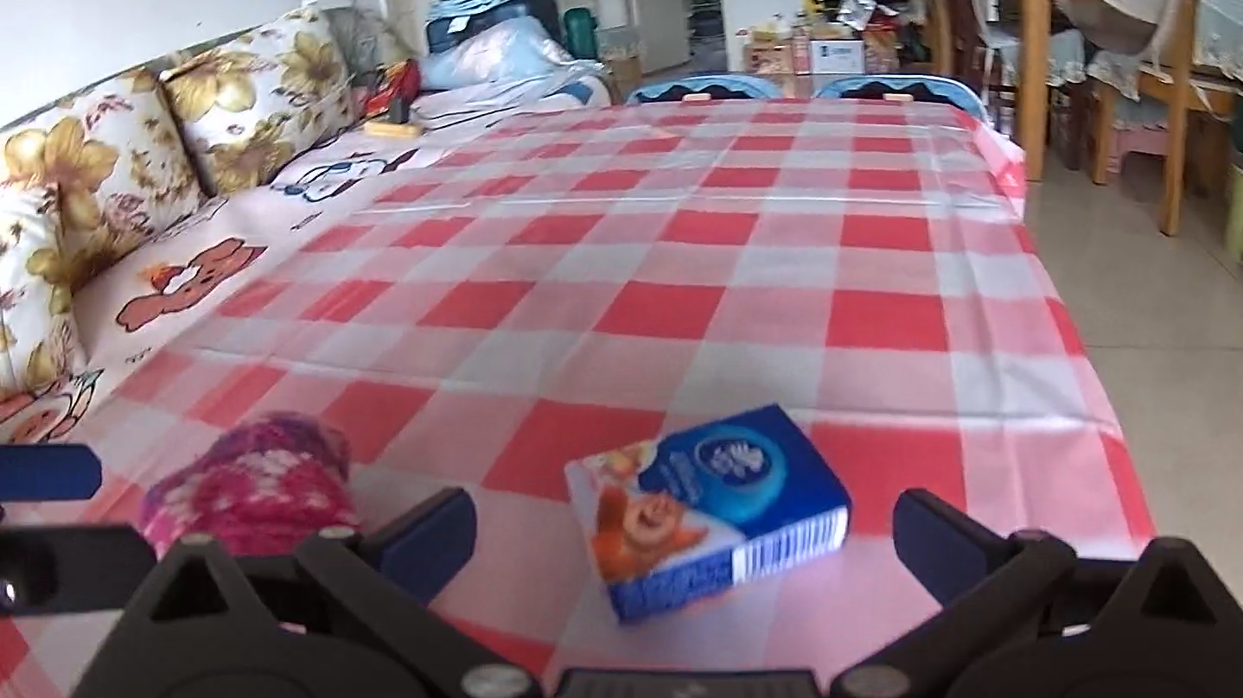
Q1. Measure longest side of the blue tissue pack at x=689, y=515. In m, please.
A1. 0.07 metres

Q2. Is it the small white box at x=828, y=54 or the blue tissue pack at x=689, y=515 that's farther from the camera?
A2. the small white box

